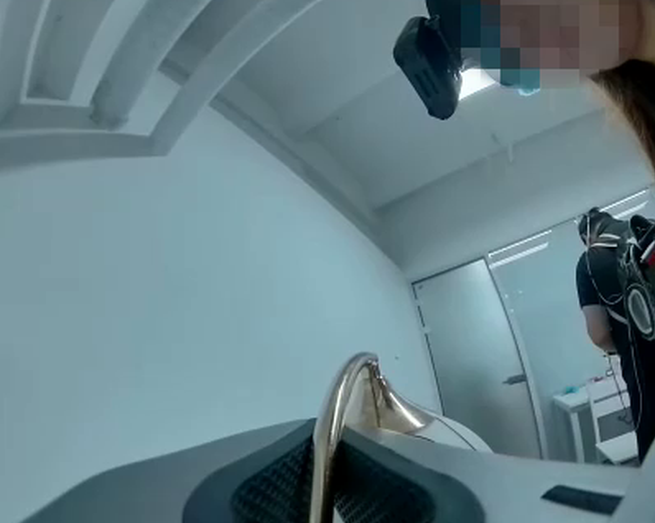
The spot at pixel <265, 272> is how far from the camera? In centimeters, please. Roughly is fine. 98 cm
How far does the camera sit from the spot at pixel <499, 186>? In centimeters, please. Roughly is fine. 242 cm
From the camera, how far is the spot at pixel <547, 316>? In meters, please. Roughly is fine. 1.84 m
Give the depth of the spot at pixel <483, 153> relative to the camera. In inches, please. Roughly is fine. 97 in
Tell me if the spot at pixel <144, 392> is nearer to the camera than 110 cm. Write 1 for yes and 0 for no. 1
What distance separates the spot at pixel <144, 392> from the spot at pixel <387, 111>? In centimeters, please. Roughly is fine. 253 cm
